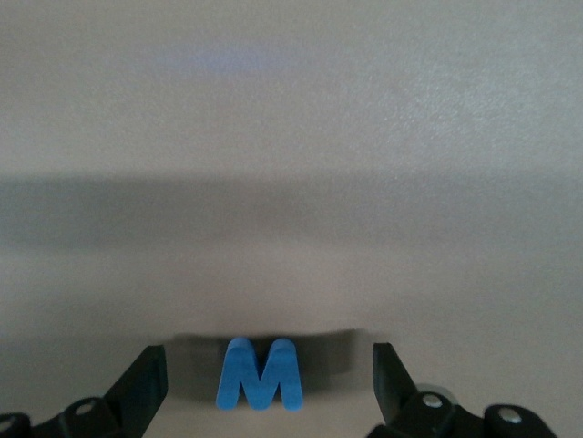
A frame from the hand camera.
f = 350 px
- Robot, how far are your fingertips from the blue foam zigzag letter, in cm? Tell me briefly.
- Right now, the blue foam zigzag letter is 1.7 cm from the gripper tips.
